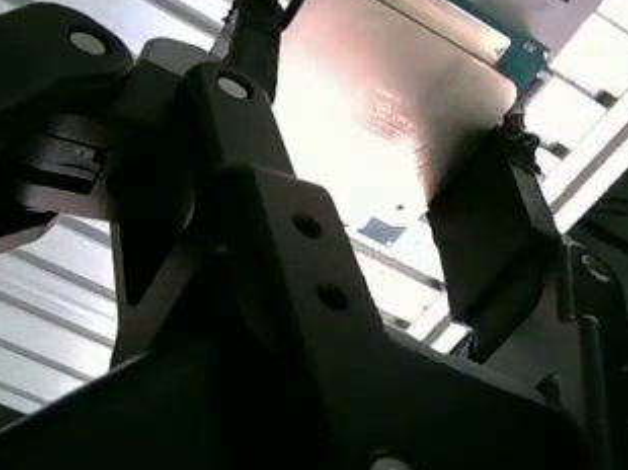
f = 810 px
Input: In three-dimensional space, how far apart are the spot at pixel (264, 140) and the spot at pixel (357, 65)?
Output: 0.042 m.
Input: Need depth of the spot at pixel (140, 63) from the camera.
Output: 0.114 m.
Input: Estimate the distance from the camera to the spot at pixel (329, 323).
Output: 0.076 m.
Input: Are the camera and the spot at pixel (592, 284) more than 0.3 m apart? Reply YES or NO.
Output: NO.
